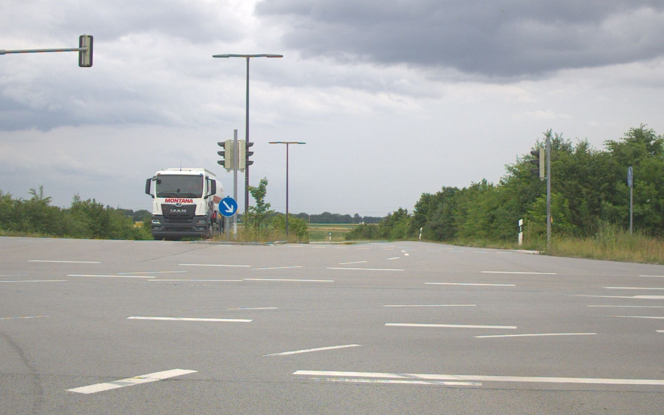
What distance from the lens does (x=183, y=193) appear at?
5239cm

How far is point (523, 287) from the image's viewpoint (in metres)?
20.1

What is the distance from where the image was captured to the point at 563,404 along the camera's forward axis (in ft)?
29.9

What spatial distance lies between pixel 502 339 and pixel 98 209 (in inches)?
2522

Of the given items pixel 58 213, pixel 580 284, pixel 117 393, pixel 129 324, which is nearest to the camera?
pixel 117 393

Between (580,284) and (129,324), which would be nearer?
(129,324)

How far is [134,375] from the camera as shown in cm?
999

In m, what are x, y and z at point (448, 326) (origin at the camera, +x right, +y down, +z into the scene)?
(1.32, 1.34, 14.10)

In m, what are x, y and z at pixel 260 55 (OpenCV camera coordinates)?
(-2.58, -5.48, 45.10)

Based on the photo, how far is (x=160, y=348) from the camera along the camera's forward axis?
1160 centimetres

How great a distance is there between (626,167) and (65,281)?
29.3 metres

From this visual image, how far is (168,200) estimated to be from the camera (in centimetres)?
5224

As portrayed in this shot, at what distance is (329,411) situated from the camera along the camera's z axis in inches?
338

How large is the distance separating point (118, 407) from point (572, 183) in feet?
128

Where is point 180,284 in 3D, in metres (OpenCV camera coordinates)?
(-2.39, 1.20, 19.57)

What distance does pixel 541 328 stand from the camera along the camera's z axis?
553 inches

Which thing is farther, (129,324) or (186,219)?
(186,219)

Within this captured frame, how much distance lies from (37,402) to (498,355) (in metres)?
4.75

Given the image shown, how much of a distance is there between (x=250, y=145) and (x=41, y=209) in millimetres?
24197

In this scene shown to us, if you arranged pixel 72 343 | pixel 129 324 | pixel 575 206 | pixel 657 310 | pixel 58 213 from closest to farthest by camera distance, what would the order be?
pixel 72 343 → pixel 129 324 → pixel 657 310 → pixel 575 206 → pixel 58 213

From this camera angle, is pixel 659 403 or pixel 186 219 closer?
pixel 659 403

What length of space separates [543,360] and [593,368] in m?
0.55

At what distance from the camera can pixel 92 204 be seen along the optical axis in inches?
2836
